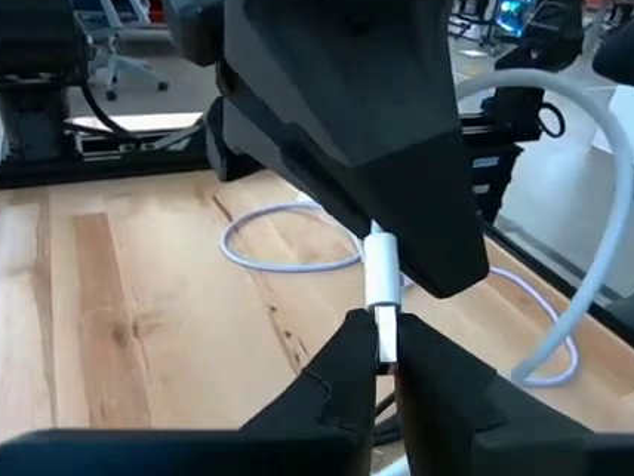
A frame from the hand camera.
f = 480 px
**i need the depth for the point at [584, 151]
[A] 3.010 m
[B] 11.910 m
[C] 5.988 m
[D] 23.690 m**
[A]

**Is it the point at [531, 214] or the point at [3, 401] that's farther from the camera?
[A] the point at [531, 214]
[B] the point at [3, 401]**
[A]

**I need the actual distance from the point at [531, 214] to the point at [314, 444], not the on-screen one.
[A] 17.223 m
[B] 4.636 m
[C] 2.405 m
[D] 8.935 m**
[C]

